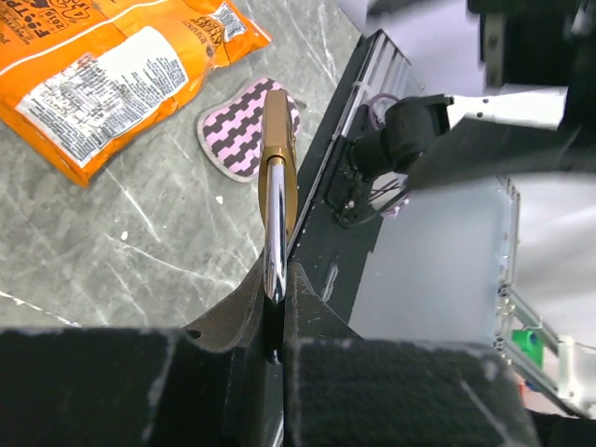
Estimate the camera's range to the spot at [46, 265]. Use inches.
11.5

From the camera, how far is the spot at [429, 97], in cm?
43.3

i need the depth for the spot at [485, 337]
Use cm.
69.8

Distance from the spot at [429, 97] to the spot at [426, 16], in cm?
29.2

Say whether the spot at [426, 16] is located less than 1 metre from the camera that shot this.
Yes.

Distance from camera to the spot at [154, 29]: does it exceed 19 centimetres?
Yes.

